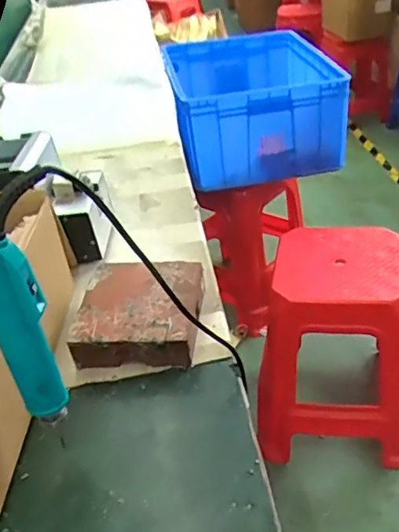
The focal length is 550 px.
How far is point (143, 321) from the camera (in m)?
0.61
